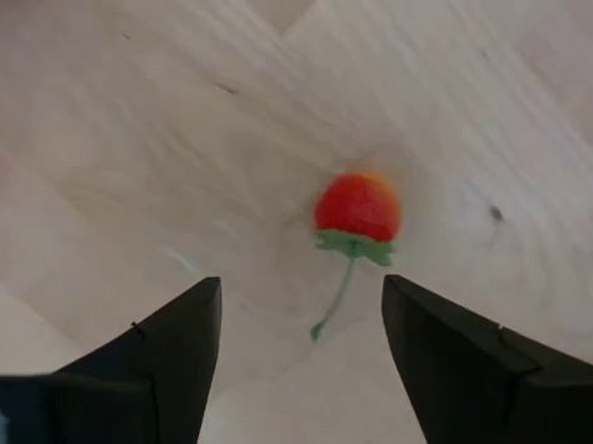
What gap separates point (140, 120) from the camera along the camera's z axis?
130 mm

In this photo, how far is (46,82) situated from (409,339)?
13.4 cm

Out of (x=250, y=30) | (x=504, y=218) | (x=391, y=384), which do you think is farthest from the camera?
(x=391, y=384)

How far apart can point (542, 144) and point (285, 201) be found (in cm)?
8.6

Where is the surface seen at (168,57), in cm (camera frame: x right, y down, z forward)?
(-4.1, -5.3, 12.4)

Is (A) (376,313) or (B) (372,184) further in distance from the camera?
(A) (376,313)

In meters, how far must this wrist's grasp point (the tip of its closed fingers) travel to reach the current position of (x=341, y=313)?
0.051

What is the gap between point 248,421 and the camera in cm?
17.0

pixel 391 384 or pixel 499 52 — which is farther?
pixel 391 384

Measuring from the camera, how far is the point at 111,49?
122 millimetres

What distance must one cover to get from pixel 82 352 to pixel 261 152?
0.112m

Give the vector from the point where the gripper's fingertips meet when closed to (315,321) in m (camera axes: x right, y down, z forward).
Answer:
(0.006, 0.019, 0.046)

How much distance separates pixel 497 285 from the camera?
0.501ft

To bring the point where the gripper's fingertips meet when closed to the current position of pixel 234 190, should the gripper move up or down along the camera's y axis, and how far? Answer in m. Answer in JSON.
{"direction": "up", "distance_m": 0.030}

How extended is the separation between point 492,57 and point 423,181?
0.140ft

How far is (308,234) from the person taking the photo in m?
0.144

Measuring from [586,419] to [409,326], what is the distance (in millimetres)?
43

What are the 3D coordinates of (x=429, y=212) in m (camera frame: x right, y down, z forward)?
(0.046, -0.003, 0.143)

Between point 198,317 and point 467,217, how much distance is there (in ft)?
0.343

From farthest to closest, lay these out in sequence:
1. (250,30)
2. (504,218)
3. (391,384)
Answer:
1. (391,384)
2. (504,218)
3. (250,30)

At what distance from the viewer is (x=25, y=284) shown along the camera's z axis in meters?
0.147

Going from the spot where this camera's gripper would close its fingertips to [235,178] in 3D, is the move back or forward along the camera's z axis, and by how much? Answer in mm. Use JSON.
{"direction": "forward", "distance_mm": 27}

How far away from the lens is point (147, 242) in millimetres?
143

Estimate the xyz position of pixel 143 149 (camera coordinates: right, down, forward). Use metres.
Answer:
(-0.053, -0.025, 0.133)

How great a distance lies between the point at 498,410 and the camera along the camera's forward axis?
0.206 ft

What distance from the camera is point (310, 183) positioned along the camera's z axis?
0.138m

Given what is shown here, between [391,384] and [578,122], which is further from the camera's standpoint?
[391,384]
